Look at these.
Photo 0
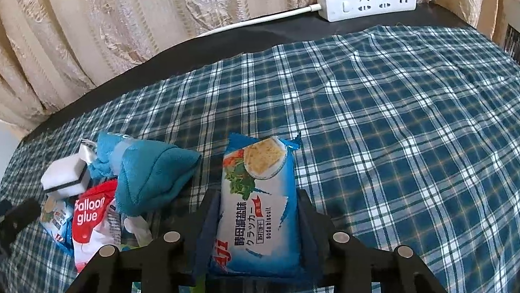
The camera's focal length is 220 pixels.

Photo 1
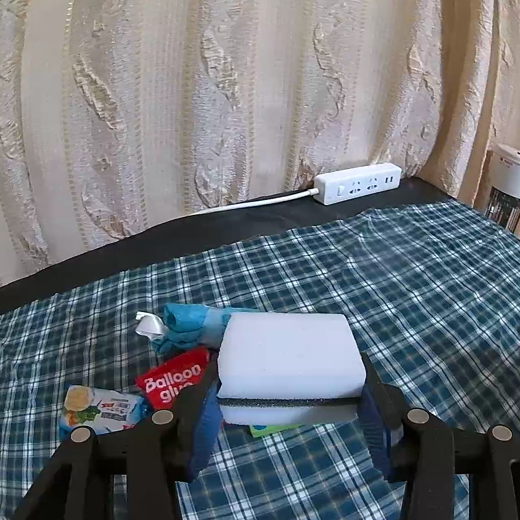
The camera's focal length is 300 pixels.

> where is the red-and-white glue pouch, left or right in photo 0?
Left
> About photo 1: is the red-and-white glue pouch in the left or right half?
Left
